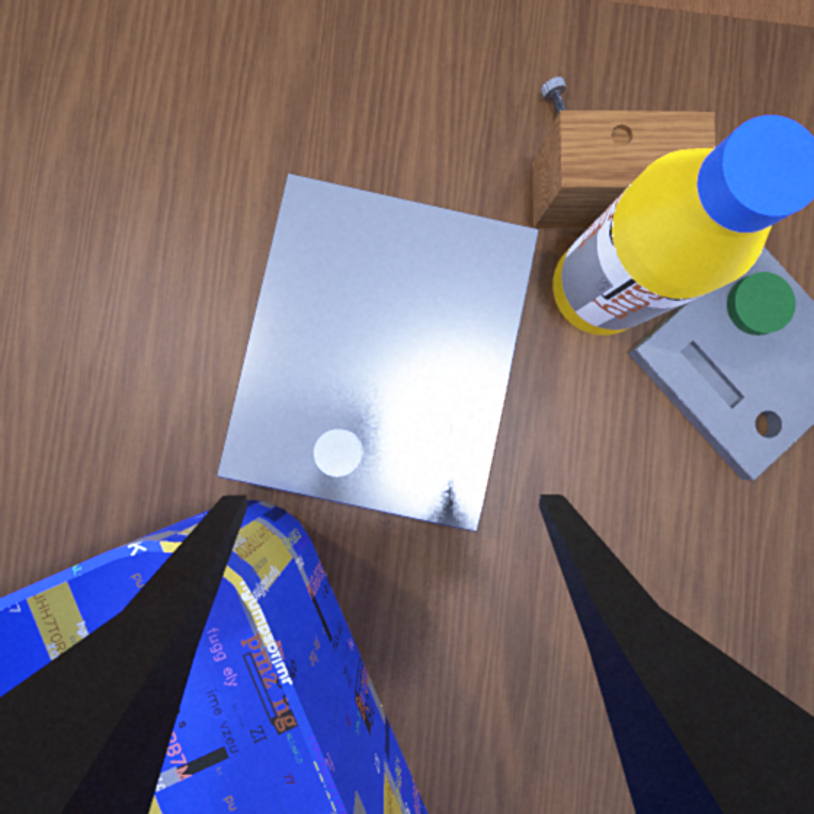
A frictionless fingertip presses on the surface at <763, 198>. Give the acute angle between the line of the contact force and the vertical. 0°
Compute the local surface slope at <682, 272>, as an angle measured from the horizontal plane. 63°
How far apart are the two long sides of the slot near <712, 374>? 1 cm
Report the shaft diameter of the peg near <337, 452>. 2 cm
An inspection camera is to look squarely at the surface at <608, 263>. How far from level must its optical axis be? 0°
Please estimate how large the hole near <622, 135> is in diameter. 1 cm
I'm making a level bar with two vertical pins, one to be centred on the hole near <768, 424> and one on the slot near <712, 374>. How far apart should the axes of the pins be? 4 cm
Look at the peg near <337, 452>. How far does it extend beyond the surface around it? 2 cm
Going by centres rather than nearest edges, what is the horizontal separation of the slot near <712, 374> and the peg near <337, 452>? 19 cm
